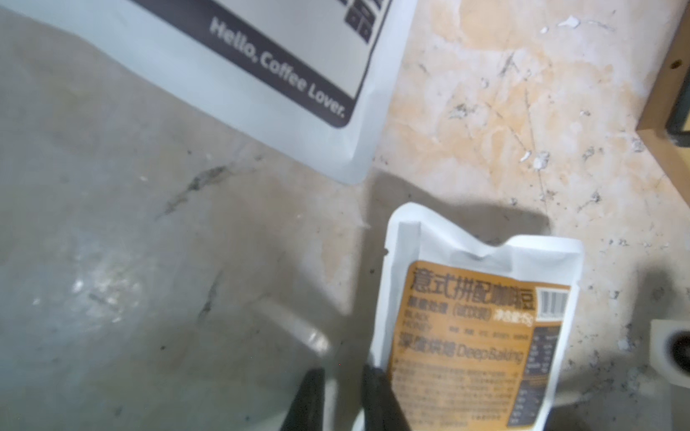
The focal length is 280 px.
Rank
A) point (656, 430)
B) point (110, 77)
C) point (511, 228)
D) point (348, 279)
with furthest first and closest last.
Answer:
point (656, 430) > point (511, 228) > point (348, 279) > point (110, 77)

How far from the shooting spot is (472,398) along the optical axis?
10.5cm

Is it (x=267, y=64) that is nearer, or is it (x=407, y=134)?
(x=267, y=64)

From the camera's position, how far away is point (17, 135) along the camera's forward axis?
0.062 meters

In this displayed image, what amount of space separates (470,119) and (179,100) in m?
0.095

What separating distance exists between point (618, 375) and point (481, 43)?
0.198 meters

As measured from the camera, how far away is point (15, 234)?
6.4 centimetres

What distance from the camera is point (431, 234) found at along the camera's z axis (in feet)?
0.326

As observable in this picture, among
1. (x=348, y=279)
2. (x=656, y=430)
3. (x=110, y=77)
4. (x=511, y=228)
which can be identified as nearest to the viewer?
(x=110, y=77)

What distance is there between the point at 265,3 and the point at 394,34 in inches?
1.41

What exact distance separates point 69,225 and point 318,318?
0.223 ft

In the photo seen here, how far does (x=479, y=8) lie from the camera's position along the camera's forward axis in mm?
102

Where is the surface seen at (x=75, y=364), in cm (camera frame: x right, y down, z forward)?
(-6.7, 3.5, 7.0)

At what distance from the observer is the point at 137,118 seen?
0.069 metres

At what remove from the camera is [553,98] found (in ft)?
0.396

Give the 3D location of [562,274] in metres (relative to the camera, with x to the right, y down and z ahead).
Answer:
(0.090, 0.023, 0.115)

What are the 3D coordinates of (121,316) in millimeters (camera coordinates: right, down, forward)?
(-57, 24, 72)

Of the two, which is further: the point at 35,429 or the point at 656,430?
the point at 656,430

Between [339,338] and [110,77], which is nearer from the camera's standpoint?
[110,77]

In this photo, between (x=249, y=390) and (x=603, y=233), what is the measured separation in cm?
17.9

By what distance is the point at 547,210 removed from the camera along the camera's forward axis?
0.127 m

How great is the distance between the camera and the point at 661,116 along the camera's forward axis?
146mm

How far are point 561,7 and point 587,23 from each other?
0.059 feet
